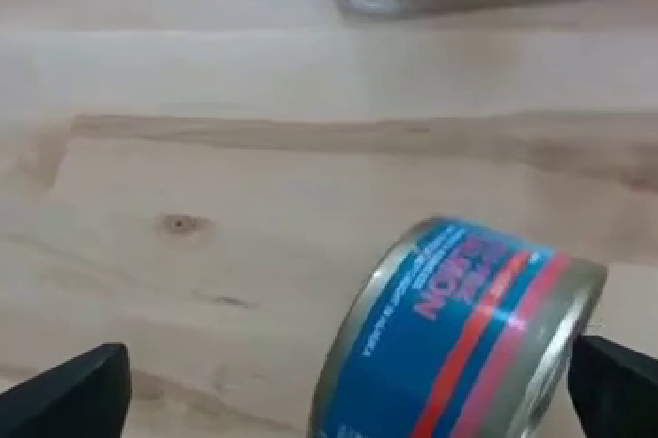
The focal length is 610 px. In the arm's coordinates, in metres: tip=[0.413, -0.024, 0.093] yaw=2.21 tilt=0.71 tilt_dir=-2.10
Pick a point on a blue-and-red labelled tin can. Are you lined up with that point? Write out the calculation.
Blue-and-red labelled tin can: pixel (452, 388)
Spot straight below the gripper: (391, 384)
Error right in the image ≈ 0.012 m
Error up in the image ≈ -0.002 m
Image right, in the arm's axes = (cos(yaw), sin(yaw)) = (cos(2.21), sin(2.21)) = (-0.597, 0.803)
Image up, in the arm's axes = (-sin(yaw), cos(yaw)) = (-0.803, -0.597)
Move = error right · image right + error up · image up = 0.012 · (-0.597, 0.803) + (-0.002) · (-0.803, -0.597) = (-0.006, 0.011) m
Goal = tip + move = (0.413, -0.024) + (-0.006, 0.011) = (0.407, -0.013) m
Distance to move = √((-0.006)² + 0.011²) = 0.013 m
Lined up (within 0.02 m)? 0.013 < 0.02, so yes
